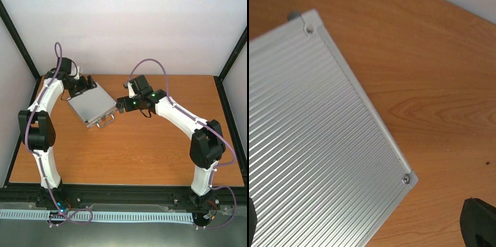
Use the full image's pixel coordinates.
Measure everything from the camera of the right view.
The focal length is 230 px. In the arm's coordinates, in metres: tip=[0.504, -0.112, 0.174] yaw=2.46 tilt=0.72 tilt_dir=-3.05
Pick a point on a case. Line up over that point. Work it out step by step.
Case: pixel (279, 147)
Going straight down, the gripper lands at: (291, 177)
Gap right in the image ≈ -0.011 m
Gap up in the image ≈ 0.025 m
Image right, in the arm's axes = (cos(yaw), sin(yaw)) = (cos(2.46), sin(2.46)) = (-0.777, 0.630)
Image up, in the arm's axes = (-sin(yaw), cos(yaw)) = (-0.630, -0.777)
Move = gap right × image right + gap up × image up = -0.011 × (-0.777, 0.630) + 0.025 × (-0.630, -0.777) = (-0.007, -0.026) m
Goal = tip + move = (0.504, -0.112) + (-0.007, -0.026) = (0.497, -0.138) m
Length of the move = √((-0.007)² + (-0.026)²) = 0.027 m
Already lined up (within 0.02 m)? 0.027 ≥ 0.02, so no
